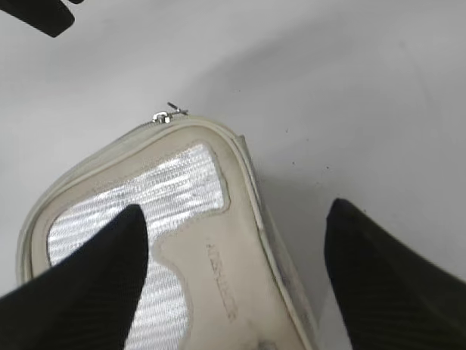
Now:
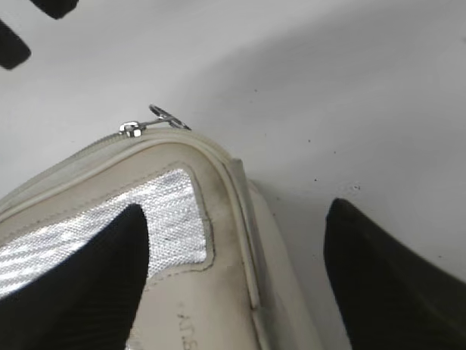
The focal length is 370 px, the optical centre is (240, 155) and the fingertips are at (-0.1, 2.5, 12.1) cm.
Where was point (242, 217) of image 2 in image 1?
[248, 173]
